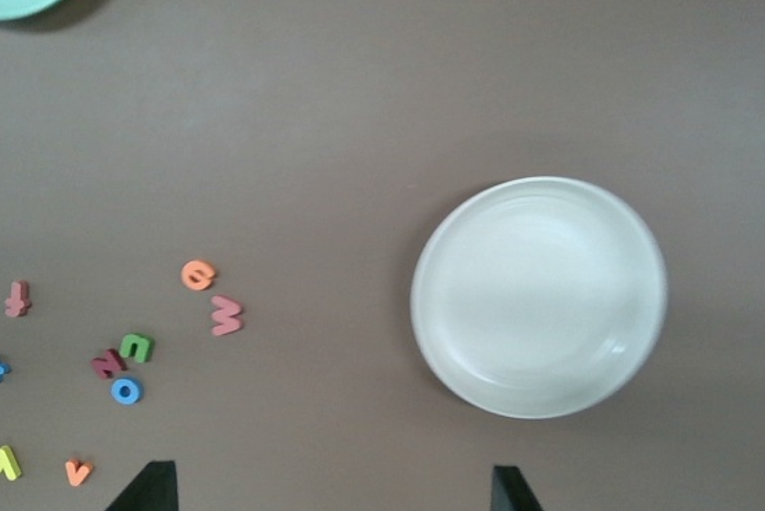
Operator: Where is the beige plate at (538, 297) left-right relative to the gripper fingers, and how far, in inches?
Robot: right: 5.9 inches
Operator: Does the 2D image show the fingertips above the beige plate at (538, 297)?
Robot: no
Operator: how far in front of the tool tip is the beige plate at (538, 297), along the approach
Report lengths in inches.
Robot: 11.2 inches
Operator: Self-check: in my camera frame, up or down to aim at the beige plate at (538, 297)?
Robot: up
